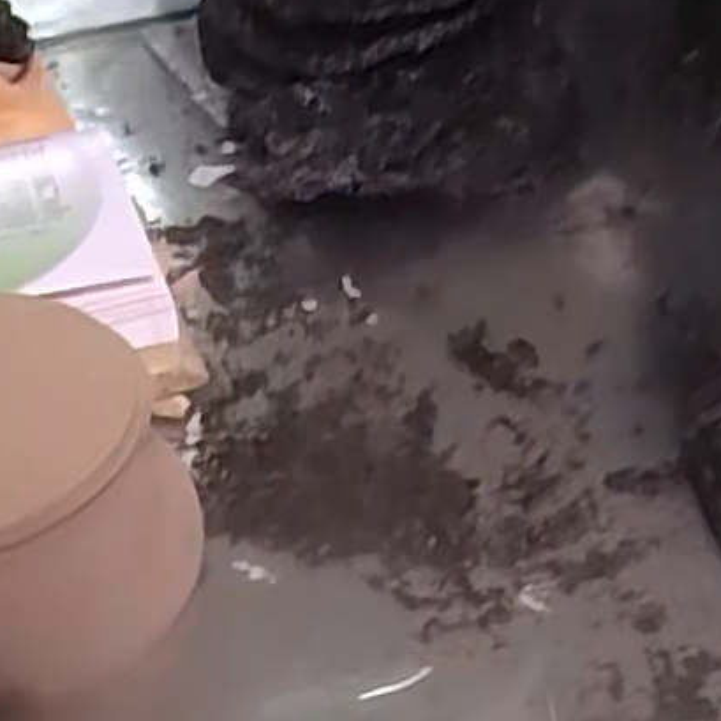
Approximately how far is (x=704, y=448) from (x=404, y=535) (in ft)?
0.46

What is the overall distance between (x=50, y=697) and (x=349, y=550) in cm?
14.3

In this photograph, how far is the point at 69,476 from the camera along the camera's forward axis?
1.380 feet

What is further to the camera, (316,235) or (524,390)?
(316,235)

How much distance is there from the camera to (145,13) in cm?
91.0

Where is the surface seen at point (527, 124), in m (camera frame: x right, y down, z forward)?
(0.097, -0.138, 0.727)

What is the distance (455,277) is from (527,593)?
226 mm

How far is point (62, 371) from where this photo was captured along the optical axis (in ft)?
1.52

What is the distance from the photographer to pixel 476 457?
568 mm

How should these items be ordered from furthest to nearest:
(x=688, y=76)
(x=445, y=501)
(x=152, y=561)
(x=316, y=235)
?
(x=688, y=76), (x=316, y=235), (x=445, y=501), (x=152, y=561)

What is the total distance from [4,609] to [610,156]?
0.47 meters

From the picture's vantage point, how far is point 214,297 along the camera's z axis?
651mm

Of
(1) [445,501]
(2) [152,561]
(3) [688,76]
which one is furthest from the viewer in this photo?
(3) [688,76]

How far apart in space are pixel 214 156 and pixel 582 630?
394 millimetres

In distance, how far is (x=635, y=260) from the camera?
0.69 metres

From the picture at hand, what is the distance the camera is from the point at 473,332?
63.6cm

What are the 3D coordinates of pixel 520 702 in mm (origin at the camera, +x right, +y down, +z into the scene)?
(63, 134, 469)

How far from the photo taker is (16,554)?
42.5 centimetres

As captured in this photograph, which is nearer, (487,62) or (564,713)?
(564,713)

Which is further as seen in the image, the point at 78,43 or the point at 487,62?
the point at 78,43

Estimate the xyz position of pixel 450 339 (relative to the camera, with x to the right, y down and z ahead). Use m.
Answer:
(0.046, -0.011, 0.632)

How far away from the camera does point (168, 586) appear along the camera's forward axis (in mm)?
470

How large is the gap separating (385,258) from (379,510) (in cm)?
19.3
